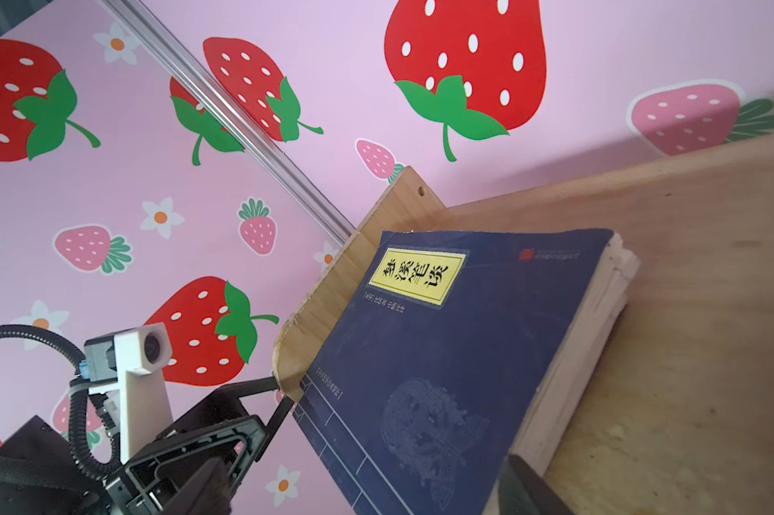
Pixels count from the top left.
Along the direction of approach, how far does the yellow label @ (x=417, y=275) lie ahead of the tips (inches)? Approximately 5.6 in
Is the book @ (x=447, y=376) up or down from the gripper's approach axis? Down
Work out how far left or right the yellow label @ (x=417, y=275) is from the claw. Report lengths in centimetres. Right: 3.4 cm
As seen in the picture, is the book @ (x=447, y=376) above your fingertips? Yes
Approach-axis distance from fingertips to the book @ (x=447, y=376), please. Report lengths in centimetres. Approximately 6.7 cm
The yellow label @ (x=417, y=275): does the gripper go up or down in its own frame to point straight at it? Down
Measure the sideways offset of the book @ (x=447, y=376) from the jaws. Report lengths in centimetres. Right: 3.8 cm
